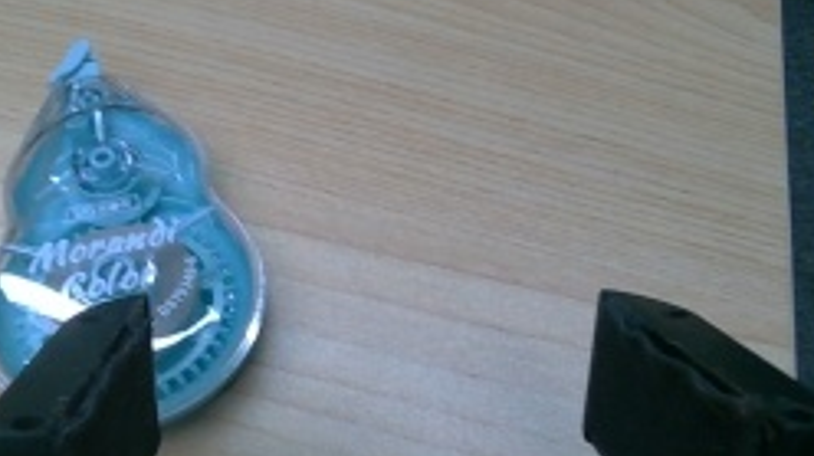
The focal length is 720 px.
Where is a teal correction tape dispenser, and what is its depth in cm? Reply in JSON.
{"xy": [126, 231], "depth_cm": 13.2}
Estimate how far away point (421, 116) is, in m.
0.168
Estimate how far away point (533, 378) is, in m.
0.133
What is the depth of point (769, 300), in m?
0.141
